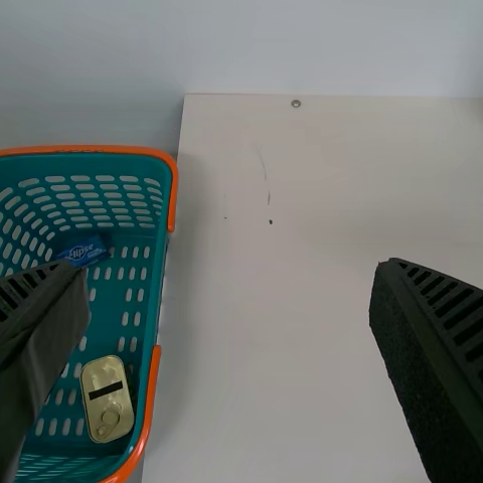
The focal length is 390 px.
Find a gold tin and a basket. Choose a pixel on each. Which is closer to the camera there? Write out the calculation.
Gold tin: at (109, 398), depth: about 48.6 cm
Basket: at (126, 302), depth: about 59.4 cm
Depths: 48.6 < 59.4
Closer: gold tin
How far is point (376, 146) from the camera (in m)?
0.572
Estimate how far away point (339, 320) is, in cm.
44.7
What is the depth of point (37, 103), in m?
0.602
